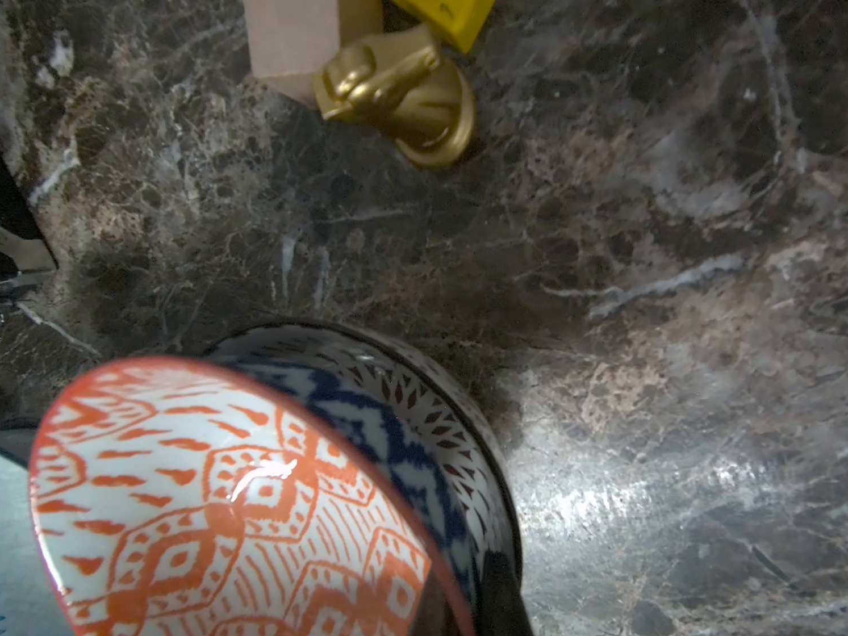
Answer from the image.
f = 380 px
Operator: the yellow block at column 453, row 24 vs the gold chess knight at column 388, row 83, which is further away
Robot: the yellow block
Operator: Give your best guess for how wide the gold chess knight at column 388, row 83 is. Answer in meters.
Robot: 0.027m
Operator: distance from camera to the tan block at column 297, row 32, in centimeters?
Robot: 10.8cm
